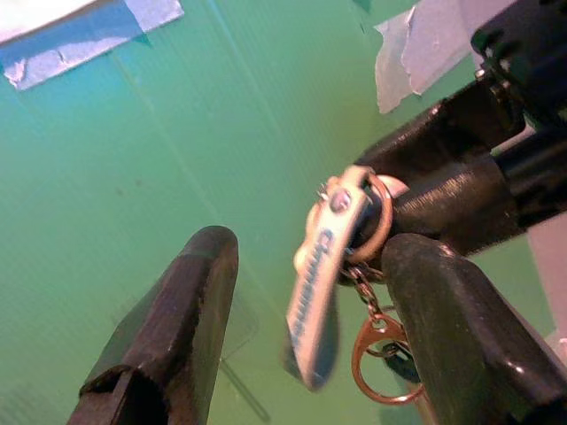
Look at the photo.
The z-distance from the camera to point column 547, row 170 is 9.3 cm.
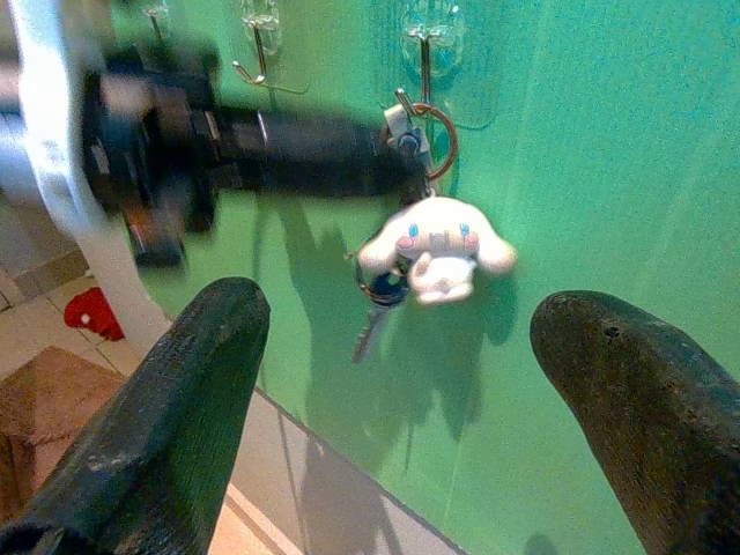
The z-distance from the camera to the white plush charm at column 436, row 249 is 14.6 cm.
